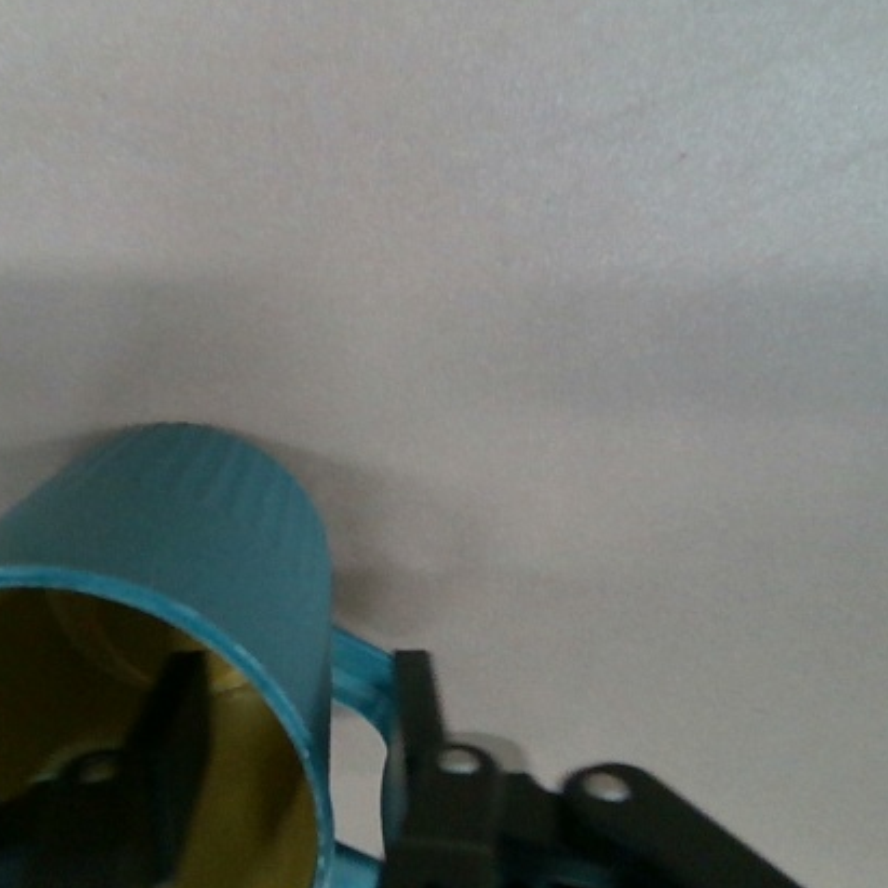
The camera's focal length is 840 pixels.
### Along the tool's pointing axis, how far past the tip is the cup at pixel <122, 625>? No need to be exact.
46 mm along the approach axis.

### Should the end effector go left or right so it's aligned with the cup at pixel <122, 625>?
The cup at pixel <122, 625>? left.

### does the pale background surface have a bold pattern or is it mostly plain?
mostly plain

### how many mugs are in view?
There is one mug.

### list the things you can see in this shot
mug, black gripper fingers, pale flat surface

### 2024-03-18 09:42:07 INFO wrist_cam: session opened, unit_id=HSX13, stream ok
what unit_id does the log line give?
HSX13

